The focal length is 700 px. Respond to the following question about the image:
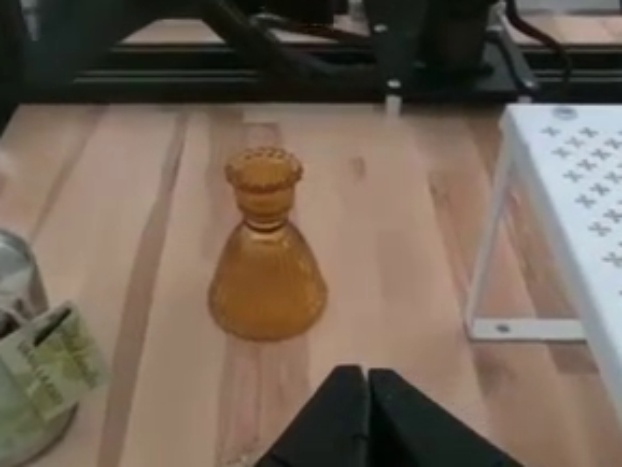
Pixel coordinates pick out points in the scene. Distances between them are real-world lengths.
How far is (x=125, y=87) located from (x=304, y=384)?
32.7 centimetres

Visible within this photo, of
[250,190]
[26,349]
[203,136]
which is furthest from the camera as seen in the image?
[203,136]

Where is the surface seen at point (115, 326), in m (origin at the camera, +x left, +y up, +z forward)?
(0.109, -0.052, 0.385)

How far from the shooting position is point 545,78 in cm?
59.2

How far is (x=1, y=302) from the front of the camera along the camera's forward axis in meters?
0.275

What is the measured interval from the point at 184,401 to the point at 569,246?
20.3 centimetres

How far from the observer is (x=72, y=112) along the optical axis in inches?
22.31

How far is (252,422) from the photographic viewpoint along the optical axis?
0.338m

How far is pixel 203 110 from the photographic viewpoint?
57.3 centimetres

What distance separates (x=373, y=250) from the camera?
44.2 centimetres

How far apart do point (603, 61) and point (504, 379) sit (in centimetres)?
38.4

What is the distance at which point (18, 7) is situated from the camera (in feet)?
1.785

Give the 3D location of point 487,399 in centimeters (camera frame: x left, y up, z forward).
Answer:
(-9.0, -8.4, 35.3)

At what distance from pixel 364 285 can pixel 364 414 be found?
333mm

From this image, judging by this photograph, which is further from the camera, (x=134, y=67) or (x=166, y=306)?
(x=134, y=67)

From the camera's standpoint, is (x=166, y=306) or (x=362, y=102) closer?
(x=166, y=306)

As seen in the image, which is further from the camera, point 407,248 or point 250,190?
point 407,248

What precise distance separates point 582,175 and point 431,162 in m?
0.255

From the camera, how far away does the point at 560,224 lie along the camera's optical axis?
0.245m

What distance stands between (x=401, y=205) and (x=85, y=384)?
9.93 inches

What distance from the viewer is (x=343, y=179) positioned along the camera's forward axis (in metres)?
0.501

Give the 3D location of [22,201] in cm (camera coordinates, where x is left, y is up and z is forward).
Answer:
(19.6, 2.2, 47.4)

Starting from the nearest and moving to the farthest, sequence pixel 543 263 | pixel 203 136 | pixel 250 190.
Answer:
1. pixel 250 190
2. pixel 543 263
3. pixel 203 136
